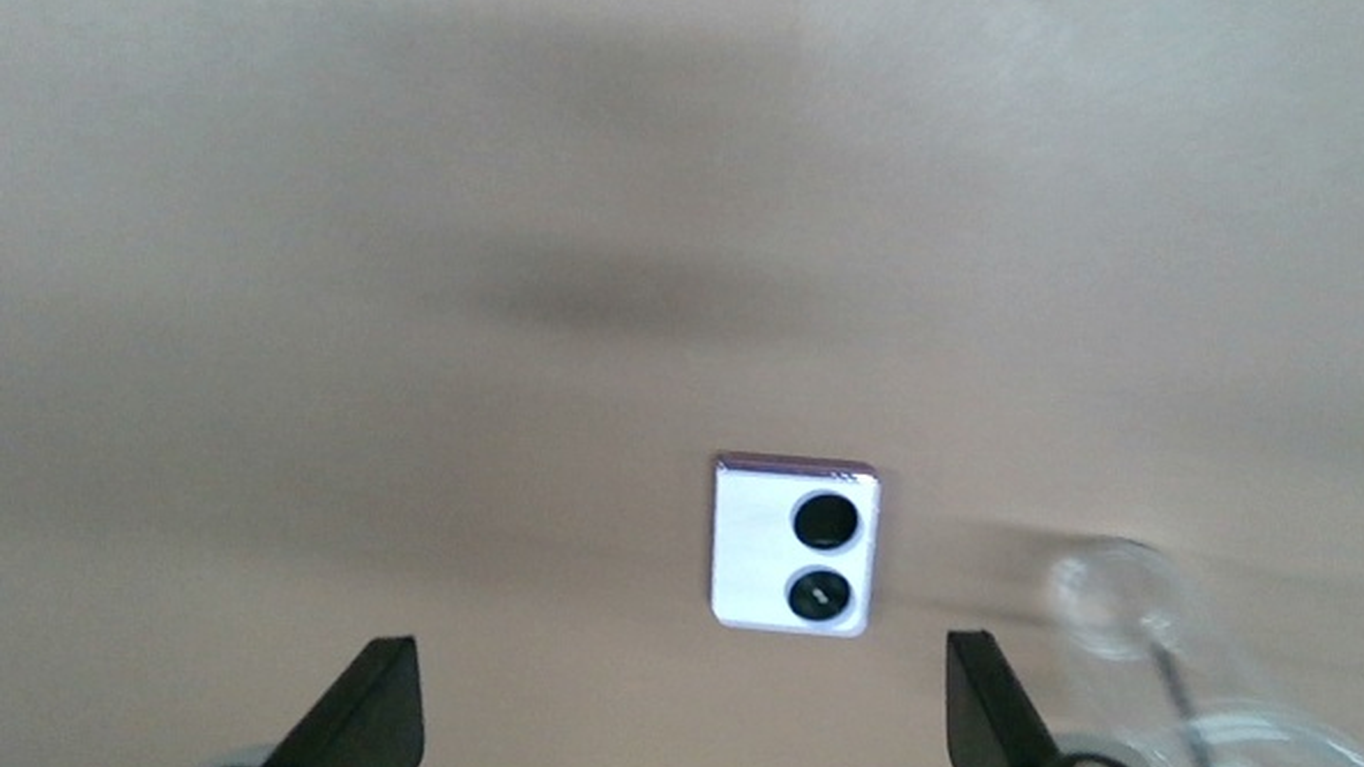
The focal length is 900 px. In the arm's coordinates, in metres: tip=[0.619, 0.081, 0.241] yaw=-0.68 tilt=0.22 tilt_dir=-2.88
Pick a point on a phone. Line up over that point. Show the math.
Phone: at (796, 544)
Where the gripper would land: (783, 302)
Error right in the picture ≈ 0.007 m
Error up in the picture ≈ -0.117 m
Picture right, in the arm's axes = (cos(yaw), sin(yaw)) = (cos(-0.68), sin(-0.68)) = (0.778, -0.629)
Picture up, in the arm's axes = (-sin(yaw), cos(yaw)) = (0.629, 0.778)
Move = error right × picture right + error up × picture up = 0.007 × (0.778, -0.629) + (-0.117) × (0.629, 0.778) = (-0.068, -0.095) m
Target = tip + move = (0.619, 0.081) + (-0.068, -0.095) = (0.551, -0.014) m
Length of the move = √((-0.068)² + (-0.095)²) = 0.117 m
Lined up already (within 0.02 m)? 0.117 ≥ 0.02, so no
